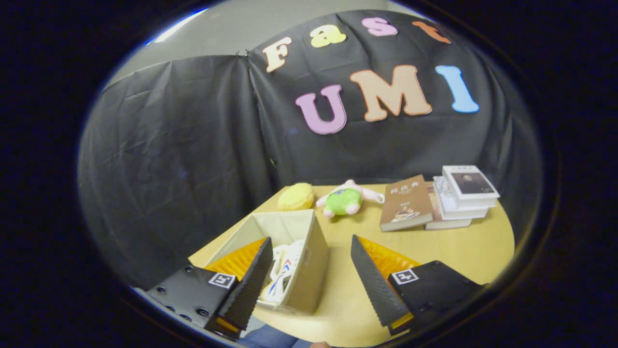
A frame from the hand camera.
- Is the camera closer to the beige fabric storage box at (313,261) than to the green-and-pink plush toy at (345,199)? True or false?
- True
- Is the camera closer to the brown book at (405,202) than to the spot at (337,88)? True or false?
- True
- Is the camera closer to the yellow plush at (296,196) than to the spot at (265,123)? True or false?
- True
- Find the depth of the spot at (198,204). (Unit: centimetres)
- 70.7 centimetres
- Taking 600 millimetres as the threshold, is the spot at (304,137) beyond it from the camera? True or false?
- True
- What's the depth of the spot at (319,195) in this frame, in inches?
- 32.1 inches
